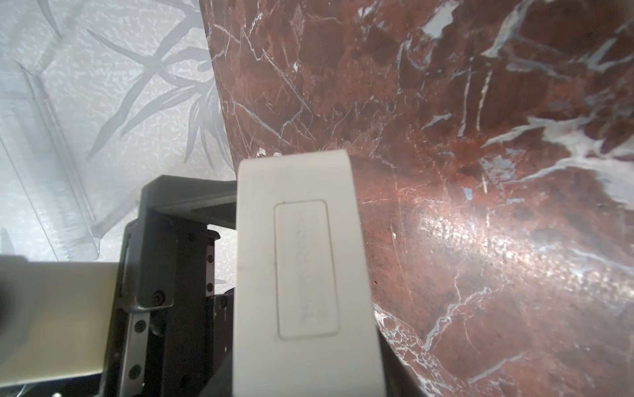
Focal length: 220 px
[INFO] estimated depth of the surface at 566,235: 12.1 centimetres
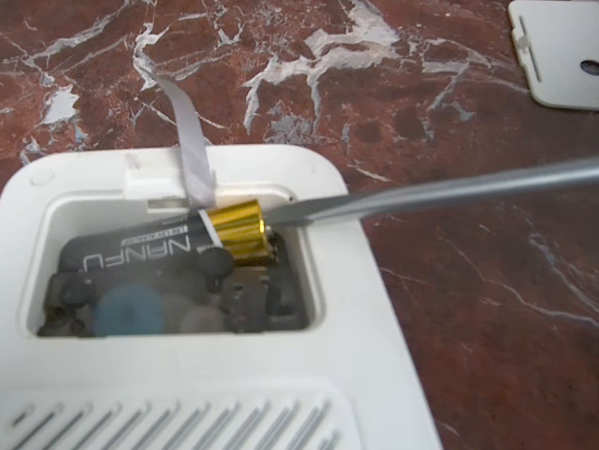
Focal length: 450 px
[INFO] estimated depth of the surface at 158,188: 10.7 centimetres
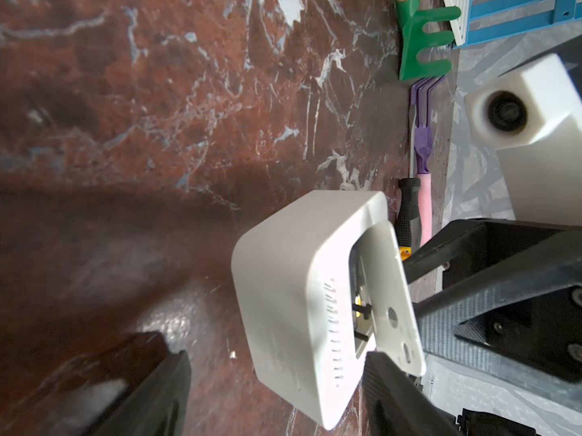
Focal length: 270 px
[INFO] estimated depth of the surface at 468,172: 62.7 centimetres
